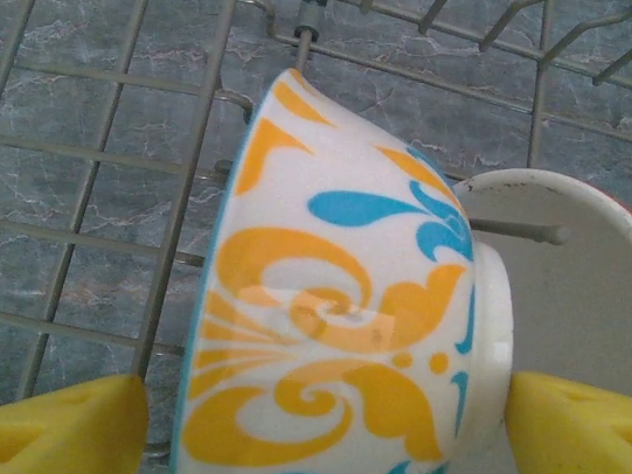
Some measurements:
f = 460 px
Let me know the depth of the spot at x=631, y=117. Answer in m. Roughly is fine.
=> Roughly 0.25 metres.
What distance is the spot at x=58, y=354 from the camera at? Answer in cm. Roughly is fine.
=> Roughly 19 centimetres.
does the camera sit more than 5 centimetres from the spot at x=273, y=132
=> Yes.
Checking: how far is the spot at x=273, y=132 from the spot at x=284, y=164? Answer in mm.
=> Roughly 6 millimetres.
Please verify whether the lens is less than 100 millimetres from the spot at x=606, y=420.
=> Yes.
